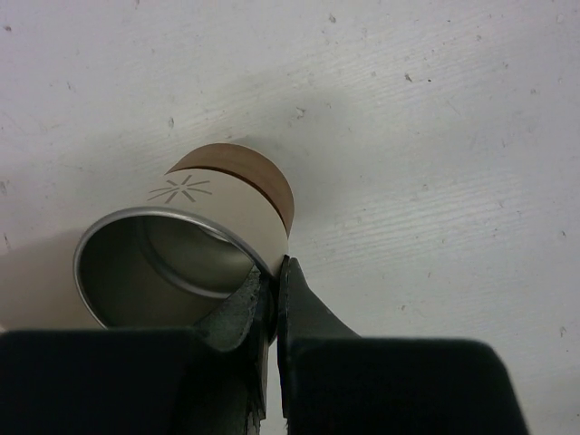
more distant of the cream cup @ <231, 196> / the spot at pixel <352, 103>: the spot at pixel <352, 103>
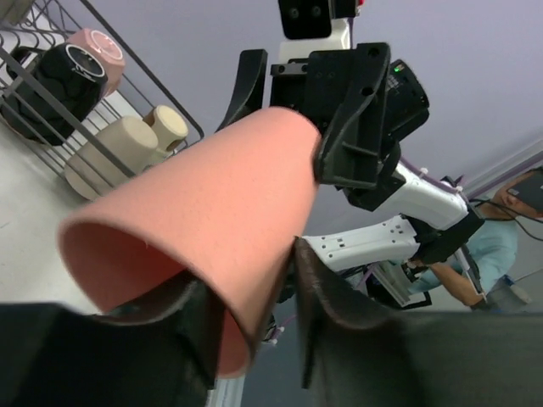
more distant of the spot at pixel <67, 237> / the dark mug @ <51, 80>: the dark mug @ <51, 80>
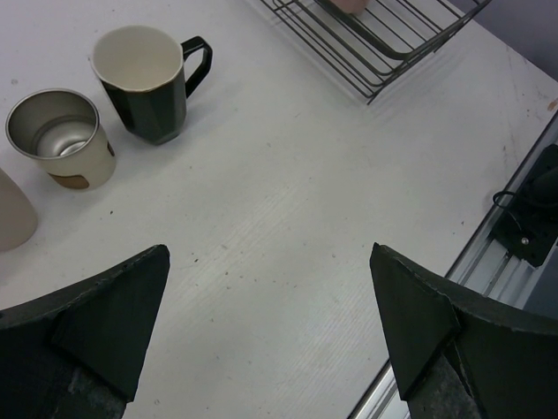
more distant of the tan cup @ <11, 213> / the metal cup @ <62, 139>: the metal cup
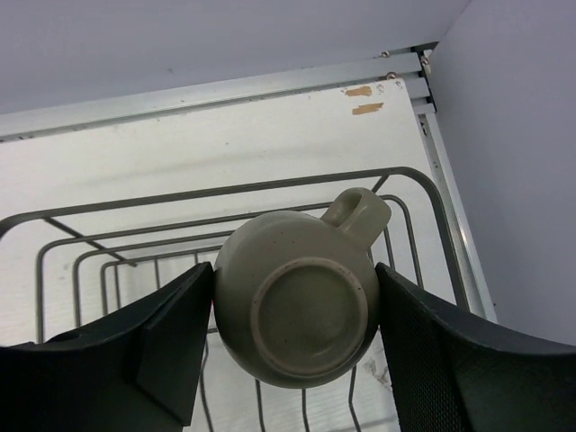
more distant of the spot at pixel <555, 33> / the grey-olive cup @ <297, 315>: the spot at pixel <555, 33>
